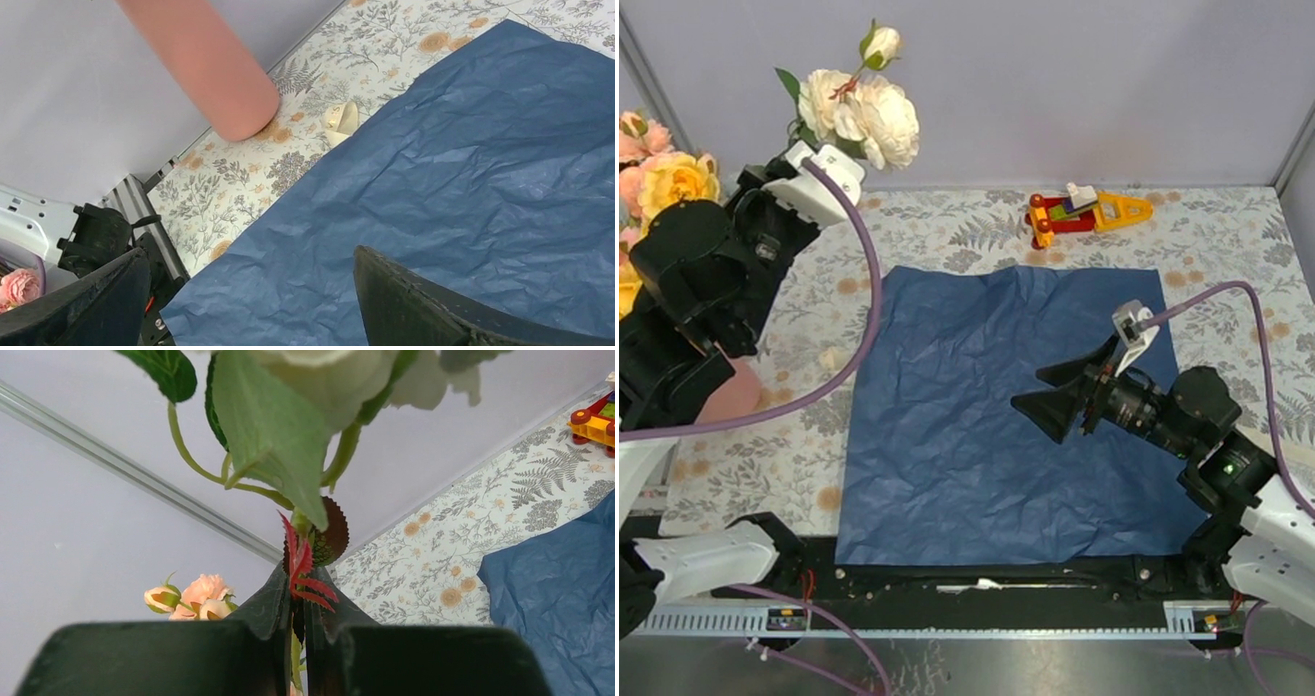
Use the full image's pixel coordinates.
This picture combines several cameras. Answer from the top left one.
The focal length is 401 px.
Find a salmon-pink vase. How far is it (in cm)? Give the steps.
Location: (204, 55)
Opposite edges: (171, 74), (229, 29)
Size in the image = √((229 - 171)² + (74 - 29)²) = 73 px
True size ≈ 10.5 cm
Distance from the camera = focal length × true size / size in the image = 401 × 10.5 / 73 = 57.7 cm
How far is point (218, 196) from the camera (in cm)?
60.8
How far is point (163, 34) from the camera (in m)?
0.526
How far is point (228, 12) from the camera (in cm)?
70.4
